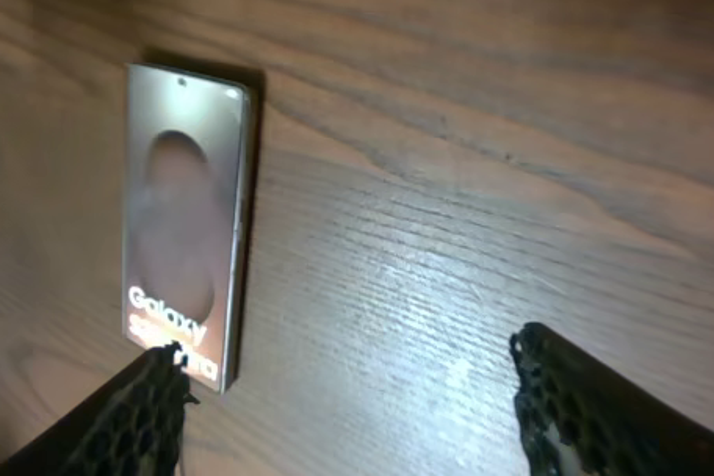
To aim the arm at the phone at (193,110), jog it 6.3 centimetres to the left and 0.8 centimetres up.
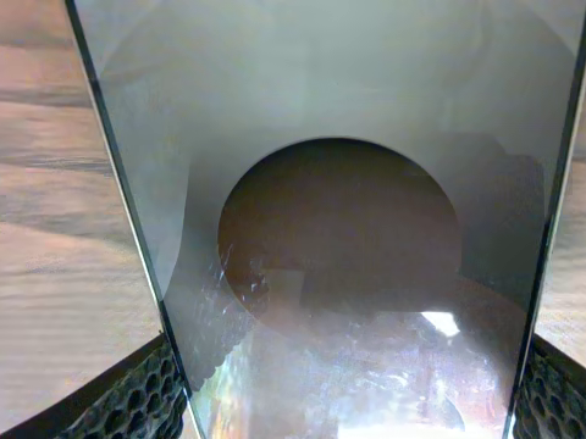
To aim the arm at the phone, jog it 0.1 centimetres to the right and 5.6 centimetres up.
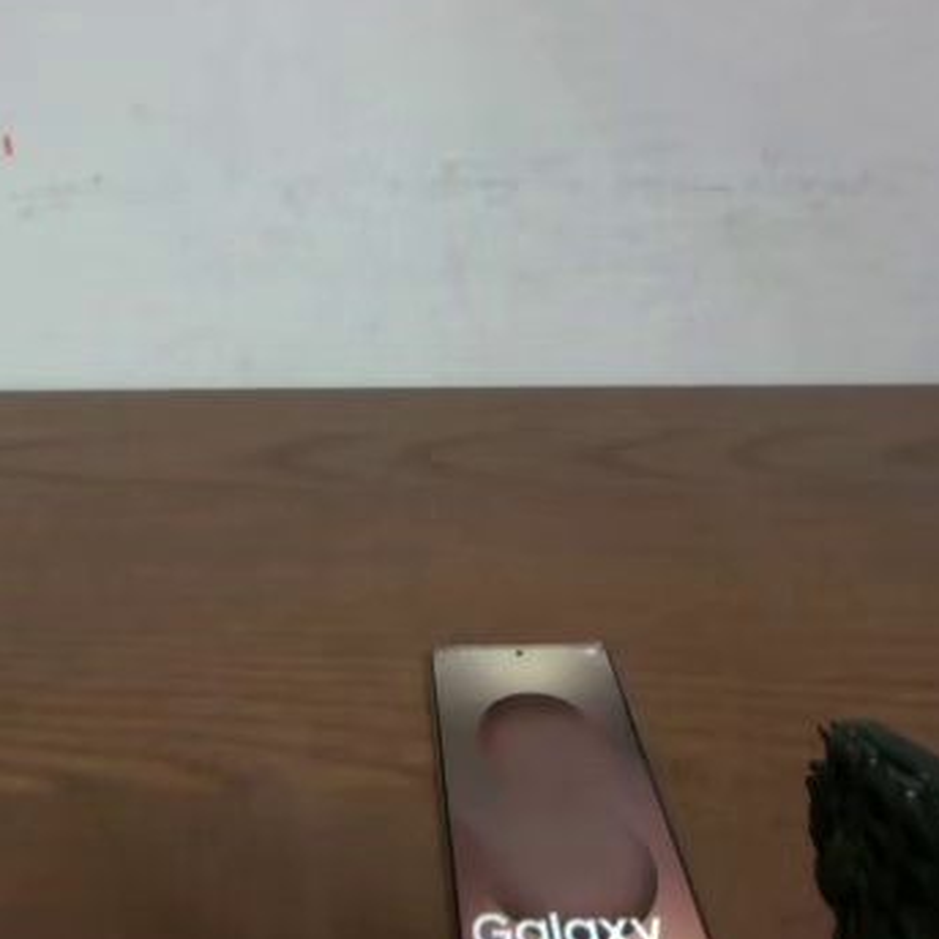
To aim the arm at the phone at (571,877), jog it 7.1 centimetres to the right and 17.2 centimetres down.
